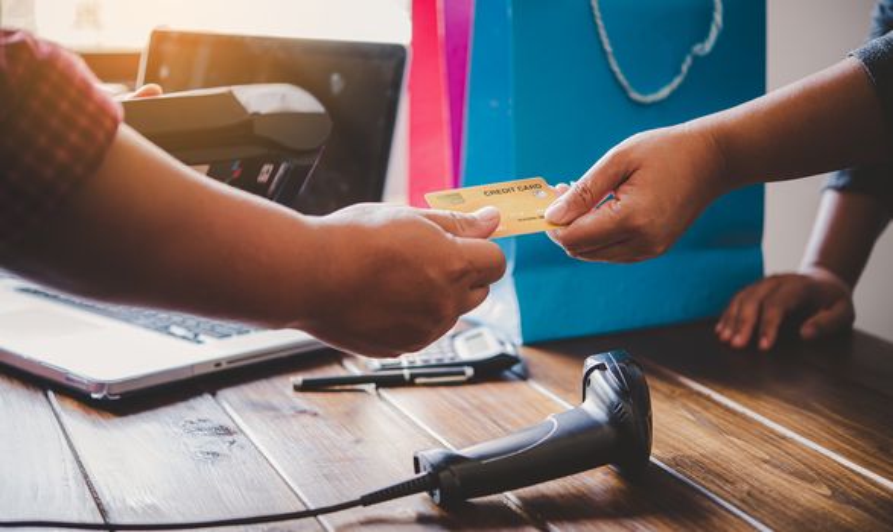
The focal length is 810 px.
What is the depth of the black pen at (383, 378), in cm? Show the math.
Edges: (291, 384), (474, 373)
True size across the view ~ 17.9 cm
Apparent size = sqrt((474 - 291)**2 + (384 - 373)**2) = 183 px
Distance from the camera = focal length * true size / apparent size = 810 * 17.9 / 183 = 79.2 cm
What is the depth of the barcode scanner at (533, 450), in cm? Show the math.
Edges: (415, 456), (652, 411)
True size across the view ~ 17.6 cm
Apparent size = sqrt((652 - 415)**2 + (456 - 411)**2) = 241 px
Distance from the camera = focal length * true size / apparent size = 810 * 17.6 / 241 = 59.2 cm
